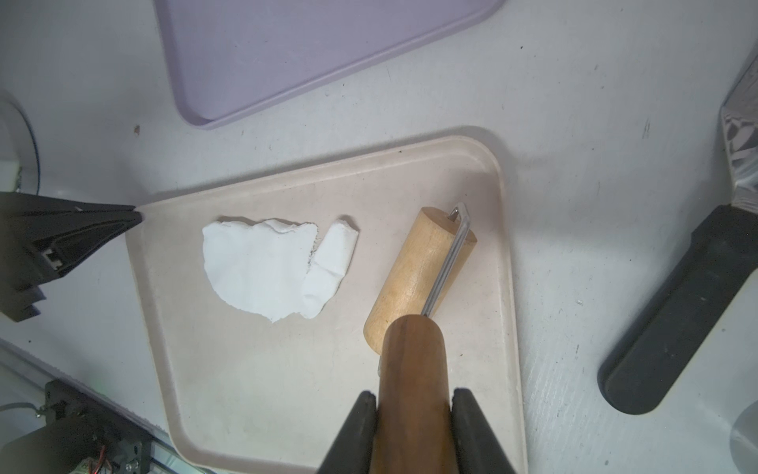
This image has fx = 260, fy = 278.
Operator: Give your best guess for how wide the dough located at (271, 271) is. Answer in inches. Just the number.
Robot: 3
Operator: Of the dough located at (271, 271) and the black-handled spatula located at (676, 328), which sits deeper in the scene?
Robot: dough
Operator: Report the depth value at the roller located at (418, 275). Answer in inches. Just the number.
Robot: 6
